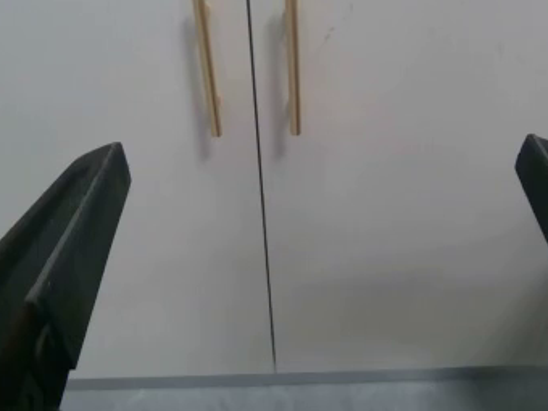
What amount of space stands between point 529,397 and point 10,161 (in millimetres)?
877

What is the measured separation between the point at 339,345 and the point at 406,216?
0.875 ft

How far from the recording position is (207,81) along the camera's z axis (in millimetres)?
488

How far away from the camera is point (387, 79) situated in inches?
20.65

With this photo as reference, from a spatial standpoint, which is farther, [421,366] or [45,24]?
[421,366]

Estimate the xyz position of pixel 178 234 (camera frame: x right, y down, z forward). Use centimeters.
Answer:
(-11.8, 3.5, 66.0)

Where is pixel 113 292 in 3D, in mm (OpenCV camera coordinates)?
(-217, 117, 725)

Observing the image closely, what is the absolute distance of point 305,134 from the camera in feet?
1.86

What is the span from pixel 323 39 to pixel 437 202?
252 mm

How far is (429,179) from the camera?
23.84 inches

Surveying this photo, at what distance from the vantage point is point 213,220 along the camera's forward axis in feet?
2.12

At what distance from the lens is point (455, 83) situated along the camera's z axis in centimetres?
52.7

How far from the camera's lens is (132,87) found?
53.1 centimetres

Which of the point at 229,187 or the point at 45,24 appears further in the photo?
the point at 229,187

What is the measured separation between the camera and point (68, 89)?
20.98 inches

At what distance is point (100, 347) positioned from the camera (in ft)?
2.64

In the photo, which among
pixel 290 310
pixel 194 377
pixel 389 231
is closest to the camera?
pixel 389 231

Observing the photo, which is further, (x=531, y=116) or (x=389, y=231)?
(x=389, y=231)

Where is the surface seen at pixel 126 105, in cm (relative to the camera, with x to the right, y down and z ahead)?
(-15.2, -10.4, 54.4)

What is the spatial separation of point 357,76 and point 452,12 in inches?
4.22

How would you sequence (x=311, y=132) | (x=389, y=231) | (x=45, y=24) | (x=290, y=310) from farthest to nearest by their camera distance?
(x=290, y=310)
(x=389, y=231)
(x=311, y=132)
(x=45, y=24)

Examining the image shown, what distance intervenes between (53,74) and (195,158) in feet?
0.55

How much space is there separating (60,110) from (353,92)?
0.31 meters
